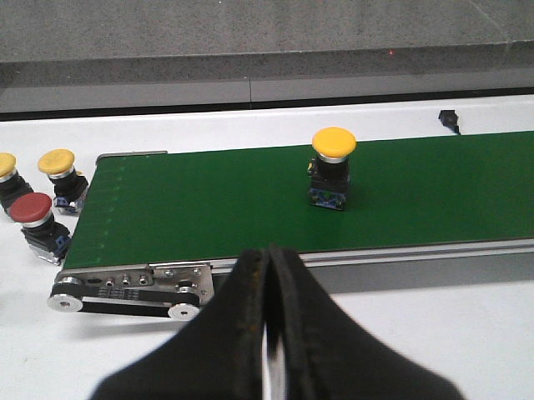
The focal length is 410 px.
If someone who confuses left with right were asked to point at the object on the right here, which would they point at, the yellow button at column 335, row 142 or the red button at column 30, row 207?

the red button

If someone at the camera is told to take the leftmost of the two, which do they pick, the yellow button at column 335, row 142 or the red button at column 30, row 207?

the red button

